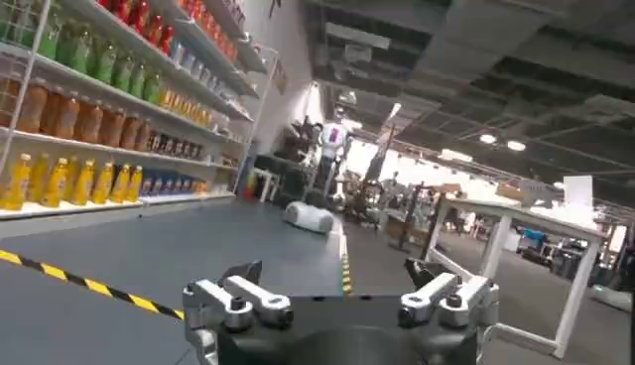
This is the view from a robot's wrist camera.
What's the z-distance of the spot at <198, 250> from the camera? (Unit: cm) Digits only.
181
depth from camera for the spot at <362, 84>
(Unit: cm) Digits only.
580
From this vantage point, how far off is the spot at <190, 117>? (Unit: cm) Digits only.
251
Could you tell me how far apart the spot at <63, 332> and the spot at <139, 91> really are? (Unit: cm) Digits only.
136
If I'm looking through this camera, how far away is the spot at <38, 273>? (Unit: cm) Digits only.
106
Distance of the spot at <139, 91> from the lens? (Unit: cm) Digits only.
178
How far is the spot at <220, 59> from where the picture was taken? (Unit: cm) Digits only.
252
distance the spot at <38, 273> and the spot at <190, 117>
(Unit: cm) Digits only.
168
